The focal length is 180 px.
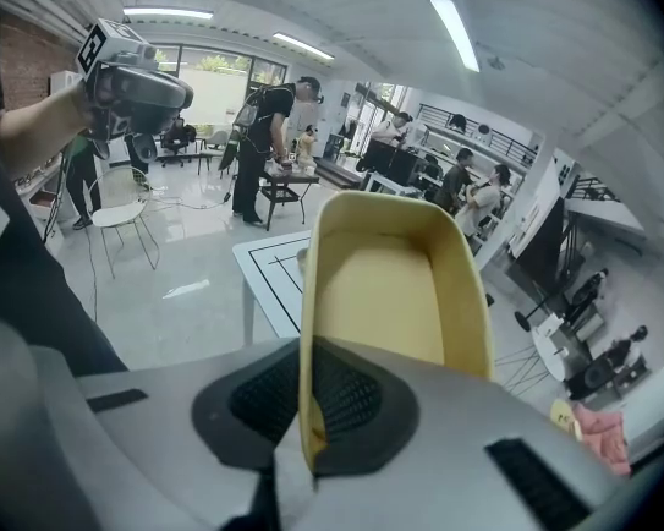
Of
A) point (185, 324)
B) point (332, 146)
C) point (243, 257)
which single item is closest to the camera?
point (243, 257)

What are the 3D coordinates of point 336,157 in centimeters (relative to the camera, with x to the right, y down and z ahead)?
(22.4, -352.9, 545.0)

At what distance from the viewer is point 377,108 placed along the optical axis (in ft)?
17.062

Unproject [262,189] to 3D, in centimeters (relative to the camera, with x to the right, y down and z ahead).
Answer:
(-82.6, -91.3, 198.4)

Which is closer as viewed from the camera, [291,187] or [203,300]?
[203,300]

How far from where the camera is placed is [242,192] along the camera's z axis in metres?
1.726

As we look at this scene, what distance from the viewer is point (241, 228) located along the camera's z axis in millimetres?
1871

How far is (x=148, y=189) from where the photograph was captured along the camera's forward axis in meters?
1.779

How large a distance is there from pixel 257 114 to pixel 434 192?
285.0 cm

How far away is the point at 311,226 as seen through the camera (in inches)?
92.15

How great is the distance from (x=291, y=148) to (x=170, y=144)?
9.042 ft

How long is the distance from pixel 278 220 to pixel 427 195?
251.3 cm

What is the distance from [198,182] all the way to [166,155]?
158.5 centimetres

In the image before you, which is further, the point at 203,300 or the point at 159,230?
the point at 159,230

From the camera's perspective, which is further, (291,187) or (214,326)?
(291,187)

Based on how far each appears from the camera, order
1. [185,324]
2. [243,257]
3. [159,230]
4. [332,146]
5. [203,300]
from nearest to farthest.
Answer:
[243,257], [185,324], [203,300], [159,230], [332,146]

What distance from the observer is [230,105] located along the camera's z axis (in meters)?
3.001

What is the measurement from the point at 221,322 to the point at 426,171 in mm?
3512

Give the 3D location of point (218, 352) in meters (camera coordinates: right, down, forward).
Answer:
(-0.673, 0.551, 0.954)

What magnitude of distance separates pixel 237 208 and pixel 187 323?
140.0cm

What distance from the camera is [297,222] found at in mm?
2325

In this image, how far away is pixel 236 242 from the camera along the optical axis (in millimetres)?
1687

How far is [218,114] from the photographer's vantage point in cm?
298.2
